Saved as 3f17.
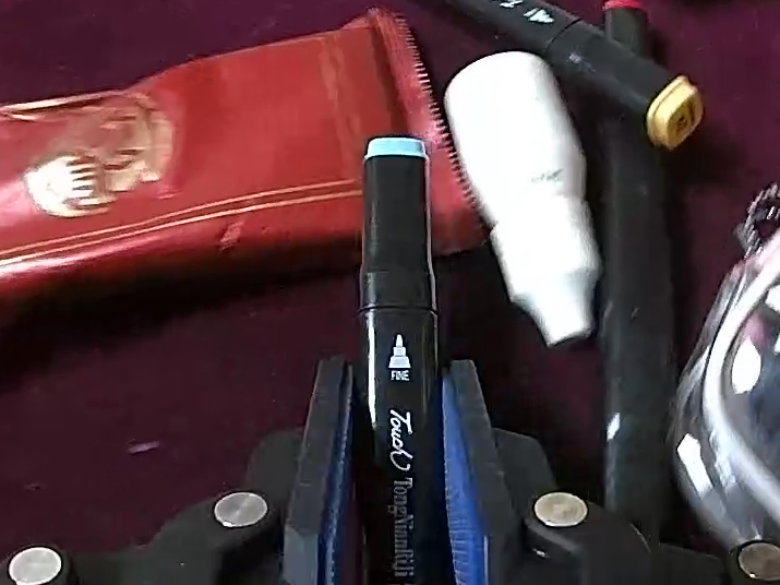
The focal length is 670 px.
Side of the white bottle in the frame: right.
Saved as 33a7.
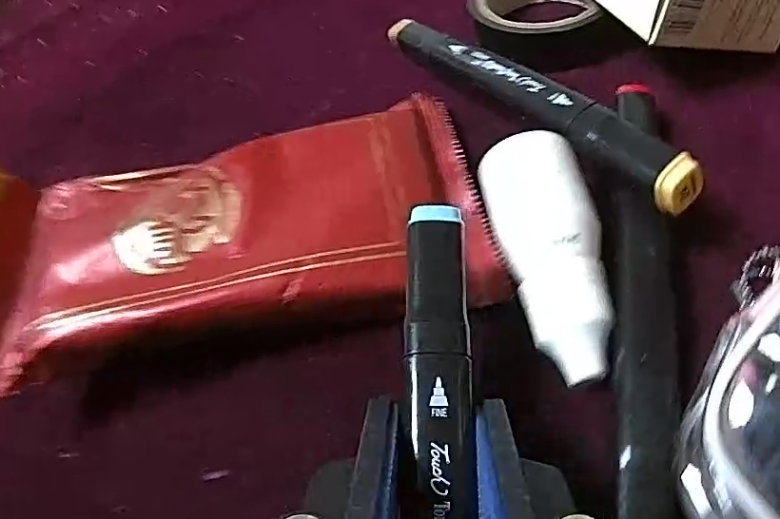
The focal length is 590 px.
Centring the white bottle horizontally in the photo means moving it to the left.
